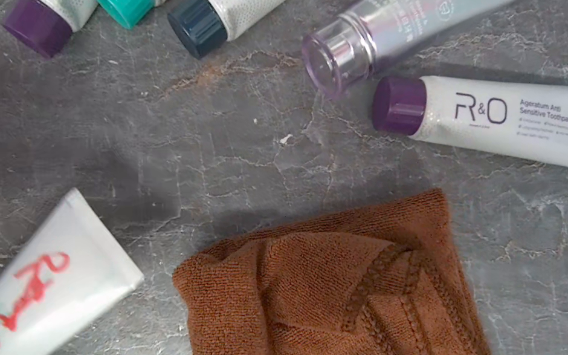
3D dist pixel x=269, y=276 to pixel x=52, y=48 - 16 cm
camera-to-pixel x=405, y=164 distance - 24 cm
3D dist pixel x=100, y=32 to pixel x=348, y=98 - 15 cm
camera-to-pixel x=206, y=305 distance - 18 cm
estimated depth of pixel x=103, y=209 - 23 cm
